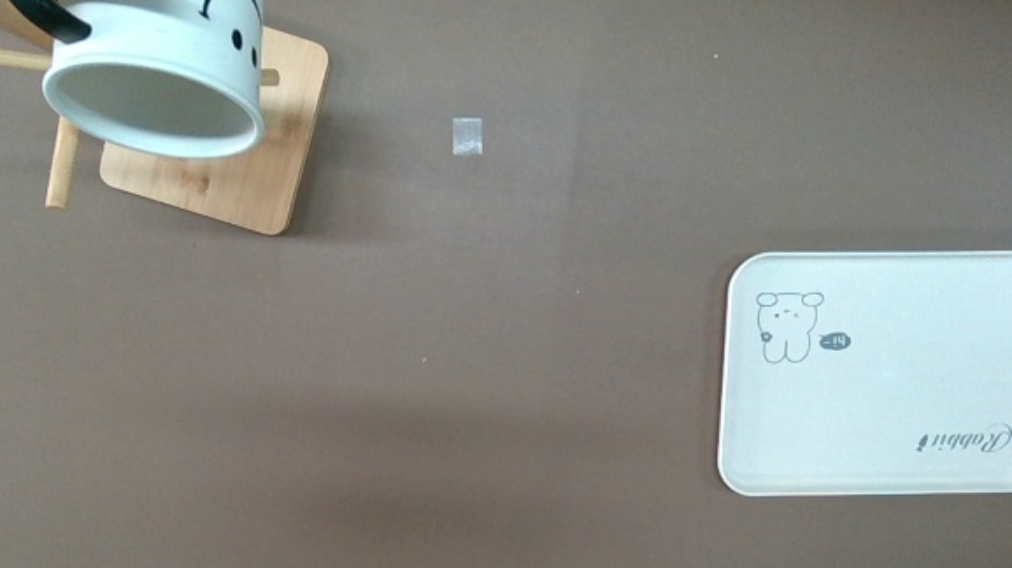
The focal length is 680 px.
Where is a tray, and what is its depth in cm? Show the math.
Location: (869, 360)
Endpoints: (864, 253), (864, 493)
Apparent size = 493 − 253 = 240 px
True size ≈ 21.8 cm
Depth = focal length × true size ÷ apparent size = 680 × 21.8 ÷ 240 = 61.8 cm
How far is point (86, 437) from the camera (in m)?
0.61
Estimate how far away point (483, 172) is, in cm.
57.4
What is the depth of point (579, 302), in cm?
59.3
